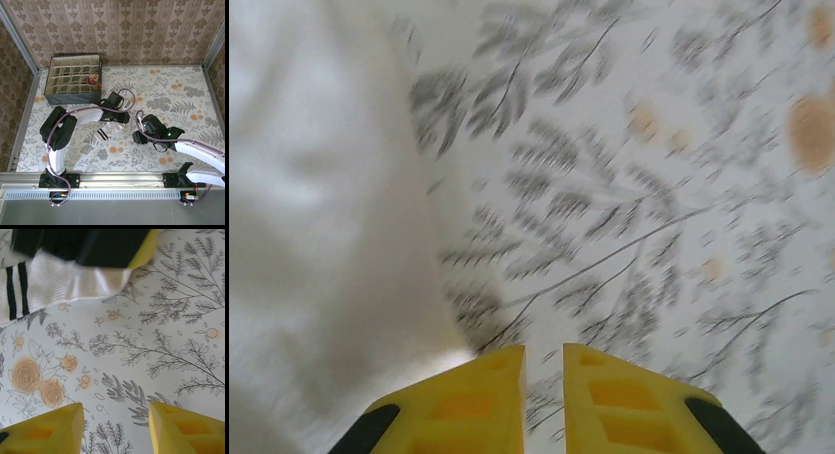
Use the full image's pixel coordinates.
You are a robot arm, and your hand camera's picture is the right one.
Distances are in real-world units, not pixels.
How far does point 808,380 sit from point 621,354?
0.116m

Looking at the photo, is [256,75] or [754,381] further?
[754,381]

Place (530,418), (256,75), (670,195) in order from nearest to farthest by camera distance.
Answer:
(256,75), (530,418), (670,195)

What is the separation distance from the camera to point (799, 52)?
0.585 ft

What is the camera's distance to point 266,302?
0.091 m

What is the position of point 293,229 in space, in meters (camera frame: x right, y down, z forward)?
(-0.062, 0.000, 0.093)

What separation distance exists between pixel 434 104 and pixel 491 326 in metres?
0.069

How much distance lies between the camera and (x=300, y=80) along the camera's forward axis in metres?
0.094

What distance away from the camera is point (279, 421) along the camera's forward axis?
92 millimetres

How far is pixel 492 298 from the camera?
0.376ft

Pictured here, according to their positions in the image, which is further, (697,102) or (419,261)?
(697,102)

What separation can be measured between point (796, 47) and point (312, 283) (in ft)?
0.741

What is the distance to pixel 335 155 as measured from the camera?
97mm

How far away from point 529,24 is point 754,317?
6.02 inches

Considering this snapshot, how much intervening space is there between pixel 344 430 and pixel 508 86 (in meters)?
0.110

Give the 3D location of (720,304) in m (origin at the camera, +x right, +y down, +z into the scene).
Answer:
(0.078, 0.033, 0.155)

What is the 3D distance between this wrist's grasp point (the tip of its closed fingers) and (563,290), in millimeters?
34

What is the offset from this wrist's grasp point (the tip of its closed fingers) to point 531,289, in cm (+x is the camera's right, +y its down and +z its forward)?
(-0.3, -1.4, 2.6)

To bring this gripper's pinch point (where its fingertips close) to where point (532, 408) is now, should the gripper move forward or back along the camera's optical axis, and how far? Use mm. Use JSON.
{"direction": "forward", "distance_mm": 26}

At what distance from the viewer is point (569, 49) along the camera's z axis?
4.96 inches

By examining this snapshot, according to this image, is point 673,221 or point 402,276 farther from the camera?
point 673,221

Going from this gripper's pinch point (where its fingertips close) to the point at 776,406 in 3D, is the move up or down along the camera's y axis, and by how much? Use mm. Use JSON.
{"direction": "down", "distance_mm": 49}

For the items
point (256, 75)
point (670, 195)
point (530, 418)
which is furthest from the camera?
point (670, 195)

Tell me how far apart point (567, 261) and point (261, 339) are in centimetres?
8.8

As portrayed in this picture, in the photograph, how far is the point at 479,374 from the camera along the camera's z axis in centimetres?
7.5

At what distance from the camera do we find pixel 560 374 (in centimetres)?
12.4

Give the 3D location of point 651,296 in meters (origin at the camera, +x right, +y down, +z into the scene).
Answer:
(0.044, 0.026, 0.140)
